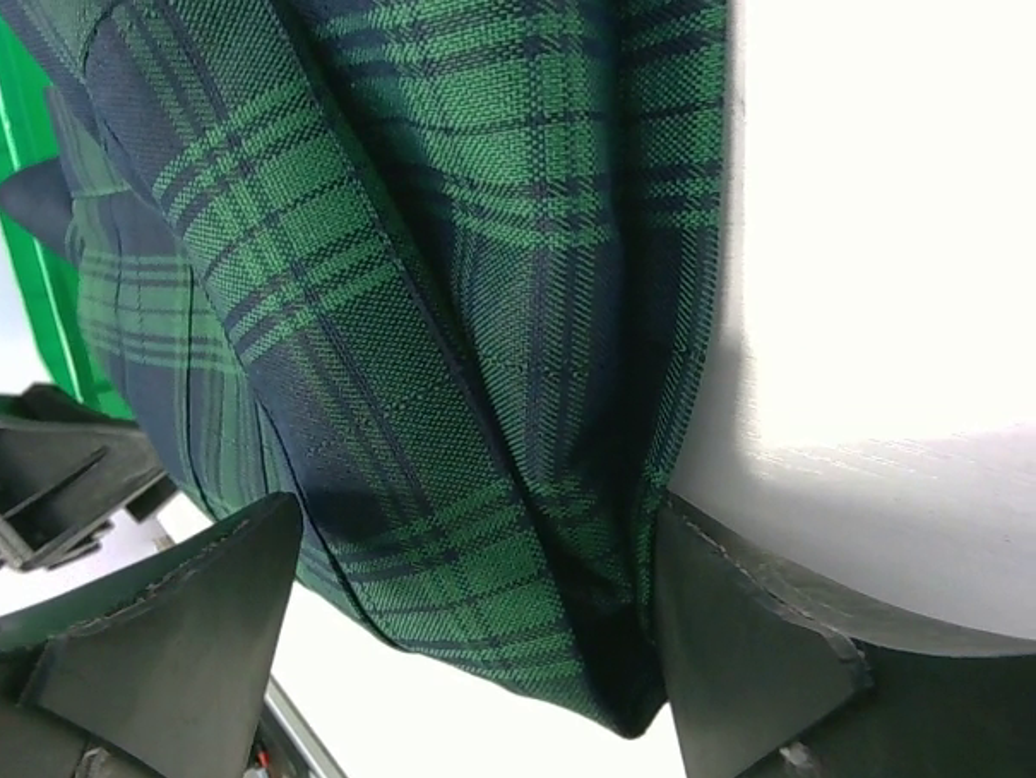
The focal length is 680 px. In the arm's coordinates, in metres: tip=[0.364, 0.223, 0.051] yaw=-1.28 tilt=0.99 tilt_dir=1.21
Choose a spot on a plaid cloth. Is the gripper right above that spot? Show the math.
Plaid cloth: pixel (394, 240)
Where the gripper would land: (467, 503)
Error right in the picture ≈ -0.005 m
Error up in the picture ≈ 0.057 m
Picture right, in the arm's axes = (cos(yaw), sin(yaw)) = (cos(-1.28), sin(-1.28)) = (0.287, -0.958)
Picture up, in the arm's axes = (-sin(yaw), cos(yaw)) = (0.958, 0.287)
Move = error right · picture right + error up · picture up = -0.005 · (0.287, -0.958) + 0.057 · (0.958, 0.287) = (0.053, 0.021) m
Goal = tip + move = (0.364, 0.223) + (0.053, 0.021) = (0.417, 0.244) m
Length of the move = √(0.053² + 0.021²) = 0.057 m
Lined up (within 0.02 m)? 0.057 ≥ 0.02, so no
